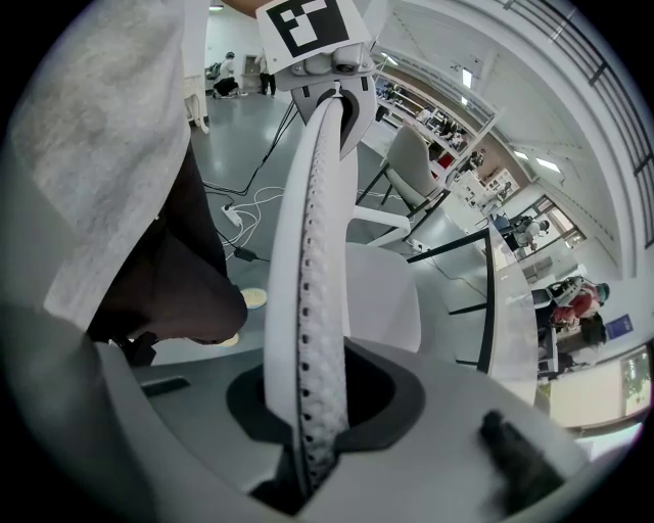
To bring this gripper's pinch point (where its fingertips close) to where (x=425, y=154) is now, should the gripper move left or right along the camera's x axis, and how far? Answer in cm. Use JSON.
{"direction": "right", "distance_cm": 48.6}

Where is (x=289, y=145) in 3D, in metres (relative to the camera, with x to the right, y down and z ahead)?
(-0.485, -1.366, 1.510)

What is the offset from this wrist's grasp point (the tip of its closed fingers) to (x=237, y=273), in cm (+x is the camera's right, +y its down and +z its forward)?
(-54.4, 0.8, 71.8)

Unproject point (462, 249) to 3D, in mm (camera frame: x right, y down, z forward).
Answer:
(1801, -181, 1747)

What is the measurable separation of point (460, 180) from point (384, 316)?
561.7 cm

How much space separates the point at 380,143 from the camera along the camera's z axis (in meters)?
2.297

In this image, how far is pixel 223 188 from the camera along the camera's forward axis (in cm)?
100.0

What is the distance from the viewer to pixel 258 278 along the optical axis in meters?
0.856

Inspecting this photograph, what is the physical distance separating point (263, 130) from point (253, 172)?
38.83 inches

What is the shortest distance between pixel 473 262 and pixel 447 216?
79.9cm

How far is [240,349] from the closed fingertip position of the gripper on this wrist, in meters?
0.835

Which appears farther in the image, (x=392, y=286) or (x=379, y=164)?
(x=379, y=164)

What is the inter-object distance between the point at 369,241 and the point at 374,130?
247.6cm

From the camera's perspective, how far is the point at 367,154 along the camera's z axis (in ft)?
6.754

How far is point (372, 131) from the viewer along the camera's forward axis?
7.416 feet

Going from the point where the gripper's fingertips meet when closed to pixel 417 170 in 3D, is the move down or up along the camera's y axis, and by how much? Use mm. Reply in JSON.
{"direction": "up", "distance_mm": 568}

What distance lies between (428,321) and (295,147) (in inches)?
87.46

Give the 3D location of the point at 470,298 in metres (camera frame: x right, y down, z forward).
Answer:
(1.590, 0.411, 1.388)

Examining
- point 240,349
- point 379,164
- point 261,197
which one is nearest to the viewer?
point 240,349

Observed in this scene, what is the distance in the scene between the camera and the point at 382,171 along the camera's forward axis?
43.10 inches

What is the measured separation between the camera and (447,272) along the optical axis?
1411mm

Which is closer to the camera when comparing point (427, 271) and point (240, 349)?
point (240, 349)

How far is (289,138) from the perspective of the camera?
62.37 inches

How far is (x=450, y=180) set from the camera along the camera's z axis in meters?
2.251

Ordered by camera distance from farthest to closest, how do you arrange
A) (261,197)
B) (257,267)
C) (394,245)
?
(394,245) > (261,197) > (257,267)

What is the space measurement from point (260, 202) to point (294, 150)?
93.1 cm

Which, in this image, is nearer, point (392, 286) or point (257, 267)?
point (392, 286)
